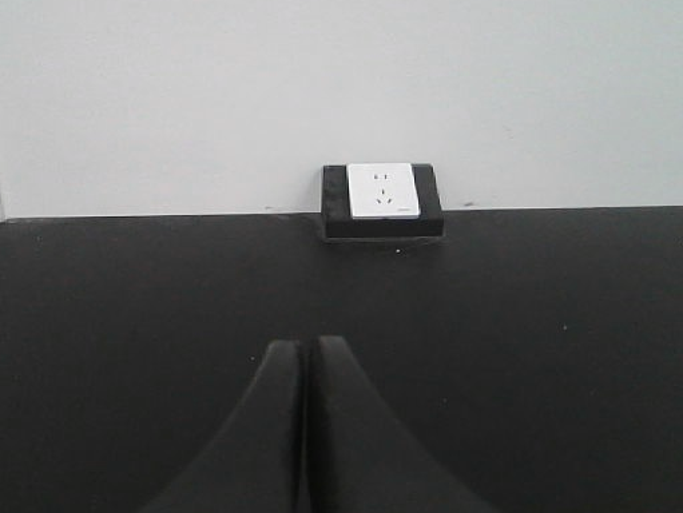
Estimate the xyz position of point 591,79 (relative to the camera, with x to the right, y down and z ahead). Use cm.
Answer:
(31.4, -22.4, 84.1)

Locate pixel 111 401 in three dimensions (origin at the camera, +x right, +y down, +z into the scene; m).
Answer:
(-0.179, 0.113, 0.513)

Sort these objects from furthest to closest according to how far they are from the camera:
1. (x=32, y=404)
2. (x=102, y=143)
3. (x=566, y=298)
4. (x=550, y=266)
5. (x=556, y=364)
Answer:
(x=102, y=143)
(x=550, y=266)
(x=566, y=298)
(x=556, y=364)
(x=32, y=404)

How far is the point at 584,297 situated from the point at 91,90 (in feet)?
1.966

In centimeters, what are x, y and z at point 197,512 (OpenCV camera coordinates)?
(-1.5, 2.6, 6.8)

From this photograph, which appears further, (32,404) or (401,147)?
(401,147)

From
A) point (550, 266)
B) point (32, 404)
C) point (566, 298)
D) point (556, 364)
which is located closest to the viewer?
point (32, 404)

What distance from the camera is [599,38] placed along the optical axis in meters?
0.818

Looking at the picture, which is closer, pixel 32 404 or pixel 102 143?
pixel 32 404

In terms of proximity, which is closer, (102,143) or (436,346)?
(436,346)

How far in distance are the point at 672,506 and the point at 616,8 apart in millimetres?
598

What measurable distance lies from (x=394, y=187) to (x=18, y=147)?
1.565 feet

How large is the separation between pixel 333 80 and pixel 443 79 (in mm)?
138

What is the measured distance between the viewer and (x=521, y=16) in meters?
0.796

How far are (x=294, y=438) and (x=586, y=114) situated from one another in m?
0.871

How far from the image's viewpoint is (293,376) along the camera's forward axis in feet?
0.285

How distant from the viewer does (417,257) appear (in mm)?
747

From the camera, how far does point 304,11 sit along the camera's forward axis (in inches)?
30.23

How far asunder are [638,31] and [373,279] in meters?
0.465

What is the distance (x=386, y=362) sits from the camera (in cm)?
55.5

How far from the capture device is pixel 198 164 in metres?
0.824

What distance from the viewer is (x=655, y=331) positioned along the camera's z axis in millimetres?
631

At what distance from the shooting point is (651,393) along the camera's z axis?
54.6 cm
